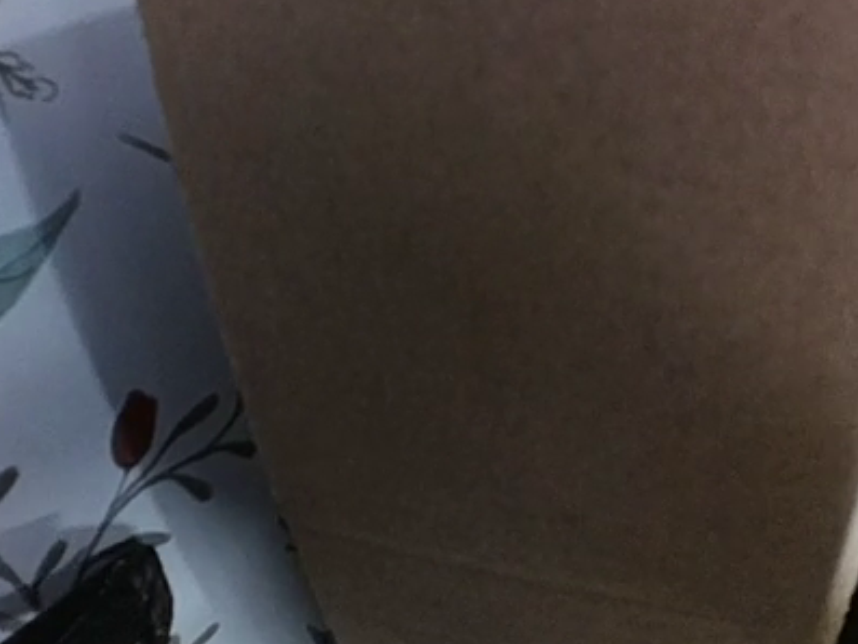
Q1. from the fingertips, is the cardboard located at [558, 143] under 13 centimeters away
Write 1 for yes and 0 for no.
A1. 1

